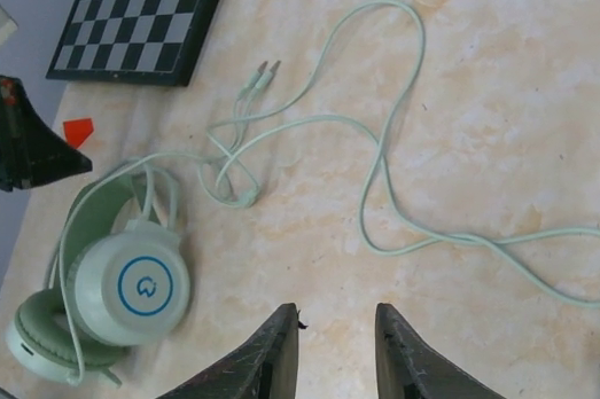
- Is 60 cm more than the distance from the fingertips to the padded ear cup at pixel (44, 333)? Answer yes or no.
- Yes.
